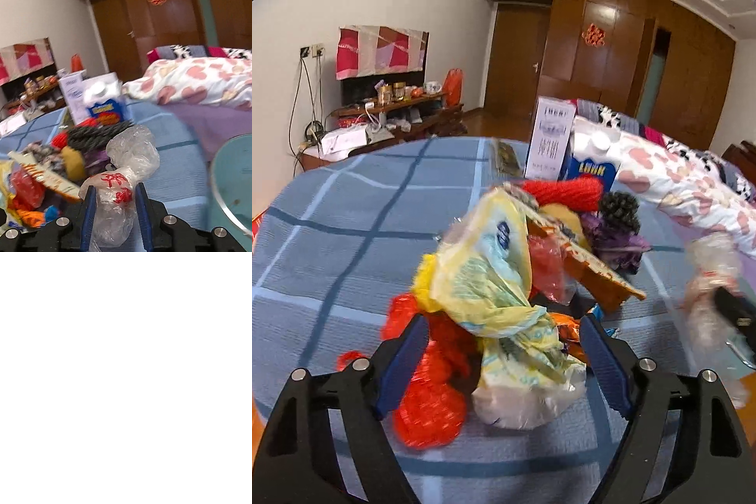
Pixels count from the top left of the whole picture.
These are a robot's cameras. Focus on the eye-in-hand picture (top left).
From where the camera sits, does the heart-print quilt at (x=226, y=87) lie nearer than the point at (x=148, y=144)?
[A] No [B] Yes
A
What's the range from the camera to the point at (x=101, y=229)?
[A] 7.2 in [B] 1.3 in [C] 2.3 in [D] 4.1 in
D
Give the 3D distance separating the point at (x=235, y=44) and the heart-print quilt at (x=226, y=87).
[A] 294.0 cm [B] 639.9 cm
A
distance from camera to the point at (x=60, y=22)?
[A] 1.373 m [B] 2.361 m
B
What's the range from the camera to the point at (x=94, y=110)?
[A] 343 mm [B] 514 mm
A
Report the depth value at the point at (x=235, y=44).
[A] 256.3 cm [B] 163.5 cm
A
